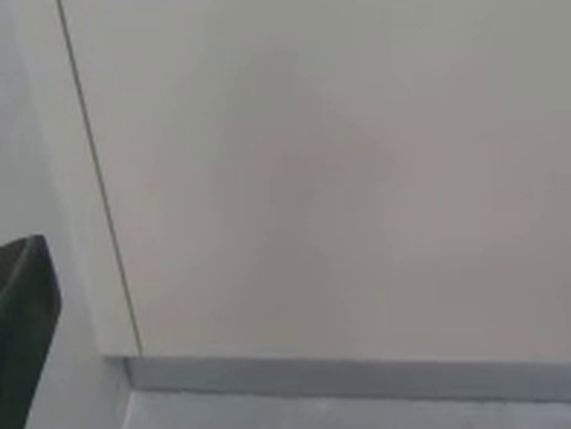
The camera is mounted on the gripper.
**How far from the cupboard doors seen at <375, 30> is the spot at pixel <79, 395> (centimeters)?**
about 39.4 cm

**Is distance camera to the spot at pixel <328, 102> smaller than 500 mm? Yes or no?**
no

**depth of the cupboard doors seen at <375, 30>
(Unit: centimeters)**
about 63.8 cm

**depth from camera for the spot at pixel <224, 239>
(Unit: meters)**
about 0.754 m

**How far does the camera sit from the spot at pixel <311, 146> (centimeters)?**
about 69.7 cm

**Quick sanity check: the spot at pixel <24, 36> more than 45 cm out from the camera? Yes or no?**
yes

